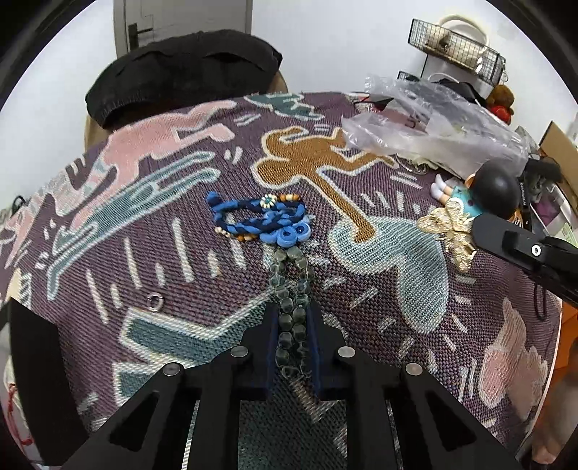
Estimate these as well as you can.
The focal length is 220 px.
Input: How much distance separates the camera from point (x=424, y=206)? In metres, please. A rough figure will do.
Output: 0.20m.
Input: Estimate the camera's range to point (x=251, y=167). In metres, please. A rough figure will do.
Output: 0.21m.
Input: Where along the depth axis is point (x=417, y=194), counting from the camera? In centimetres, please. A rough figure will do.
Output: 21cm.
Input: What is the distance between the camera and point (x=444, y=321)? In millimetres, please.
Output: 134mm.
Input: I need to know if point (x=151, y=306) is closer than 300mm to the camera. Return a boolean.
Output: True
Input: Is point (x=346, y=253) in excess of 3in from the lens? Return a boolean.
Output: True
